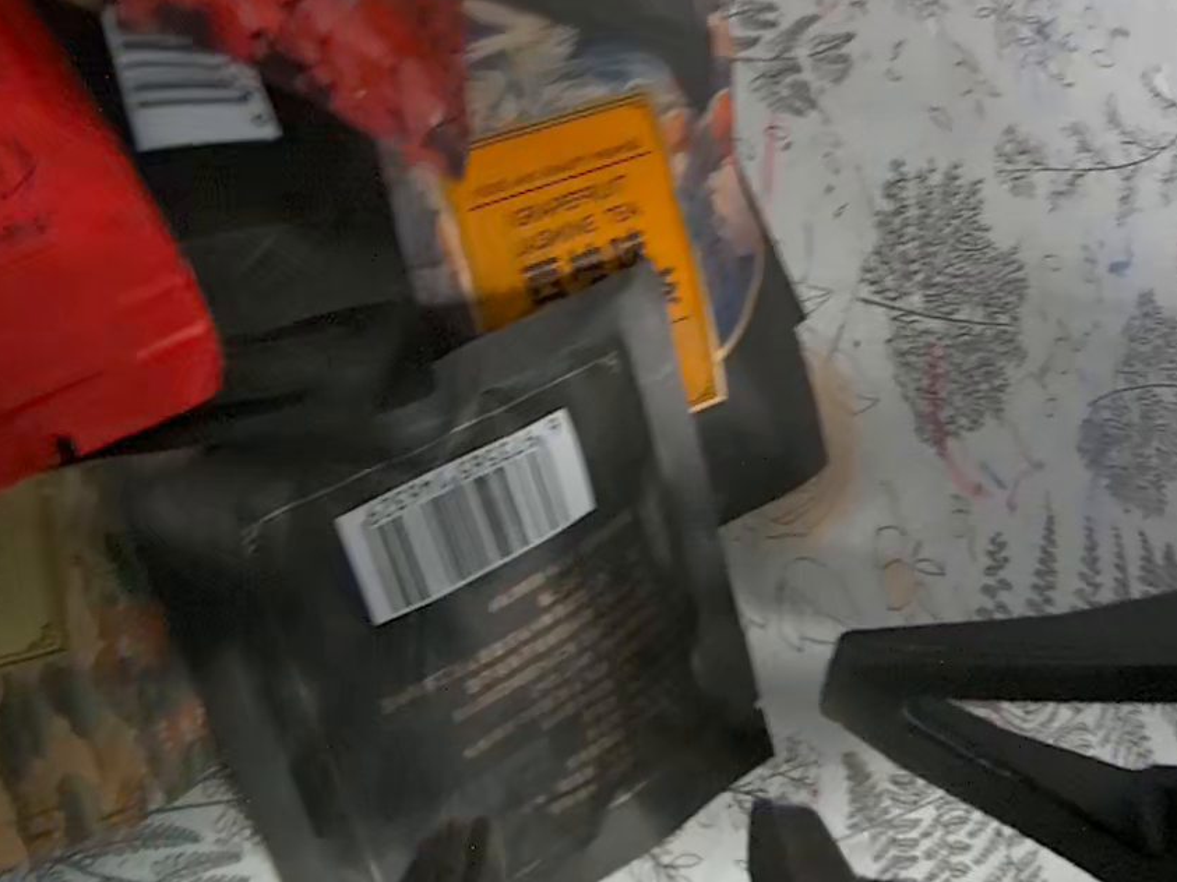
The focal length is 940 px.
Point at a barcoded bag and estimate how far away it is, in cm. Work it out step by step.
Pixel: (441, 588)
Opposite edges: (215, 734), (721, 550)
Span in the image = sqrt((721 - 215)**2 + (734 - 550)**2) = 538 px
Physical span ~ 7.9 cm
Distance from the camera = focal length * physical span / span in the image = 940 * 7.9 / 538 = 13.8 cm
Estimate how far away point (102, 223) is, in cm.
9.1
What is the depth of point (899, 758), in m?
0.156
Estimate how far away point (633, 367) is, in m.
0.147
